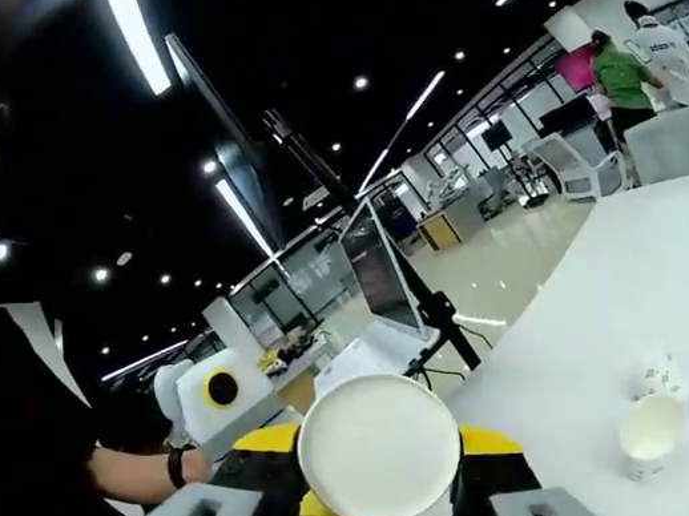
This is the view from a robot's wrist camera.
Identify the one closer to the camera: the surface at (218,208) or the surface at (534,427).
Going with the surface at (534,427).

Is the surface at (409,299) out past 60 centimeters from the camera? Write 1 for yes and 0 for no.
0

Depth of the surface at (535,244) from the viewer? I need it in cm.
Its depth is about 238.9 centimeters.

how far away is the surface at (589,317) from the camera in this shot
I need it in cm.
Somewhere near 35.7 centimeters.

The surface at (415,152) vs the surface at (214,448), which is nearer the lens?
Should be the surface at (214,448).

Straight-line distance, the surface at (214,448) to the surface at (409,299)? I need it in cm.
Approximately 34.3 centimeters.

